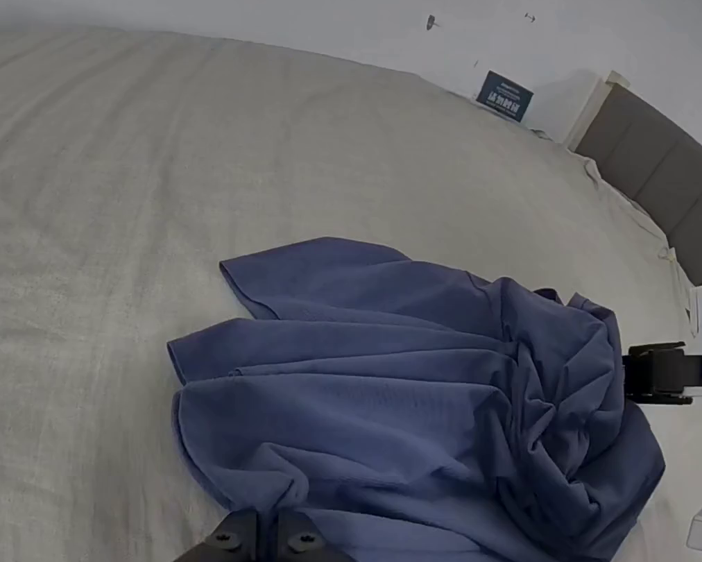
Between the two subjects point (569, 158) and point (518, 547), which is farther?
point (569, 158)

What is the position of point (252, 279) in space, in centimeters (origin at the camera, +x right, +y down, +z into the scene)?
(-6.7, -0.1, 26.2)

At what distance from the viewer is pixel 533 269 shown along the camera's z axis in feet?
1.44

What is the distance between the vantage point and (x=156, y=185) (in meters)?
0.30

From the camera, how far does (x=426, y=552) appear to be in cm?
16.3

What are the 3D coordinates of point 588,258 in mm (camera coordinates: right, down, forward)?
(366, -46, 546)

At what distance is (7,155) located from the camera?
0.893 ft

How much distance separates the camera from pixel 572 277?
476 mm

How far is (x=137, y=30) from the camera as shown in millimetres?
815

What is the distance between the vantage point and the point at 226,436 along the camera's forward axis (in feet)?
0.56

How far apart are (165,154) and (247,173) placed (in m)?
0.08

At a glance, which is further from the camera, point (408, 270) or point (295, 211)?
point (295, 211)

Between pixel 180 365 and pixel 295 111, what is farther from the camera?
pixel 295 111

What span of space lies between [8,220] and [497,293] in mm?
381

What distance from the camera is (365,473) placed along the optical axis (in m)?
0.17

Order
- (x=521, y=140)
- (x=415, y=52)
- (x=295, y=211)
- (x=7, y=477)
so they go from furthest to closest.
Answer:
(x=415, y=52)
(x=521, y=140)
(x=295, y=211)
(x=7, y=477)

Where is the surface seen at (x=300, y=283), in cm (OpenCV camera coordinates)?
(-3.5, 0.1, 27.3)

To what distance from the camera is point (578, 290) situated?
461 millimetres

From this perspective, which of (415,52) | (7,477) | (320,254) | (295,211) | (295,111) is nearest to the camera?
(7,477)

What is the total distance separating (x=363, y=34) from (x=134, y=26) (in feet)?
1.98

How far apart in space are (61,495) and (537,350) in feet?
0.95

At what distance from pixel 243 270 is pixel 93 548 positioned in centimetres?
19.6

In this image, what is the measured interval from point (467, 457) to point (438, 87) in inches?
41.49
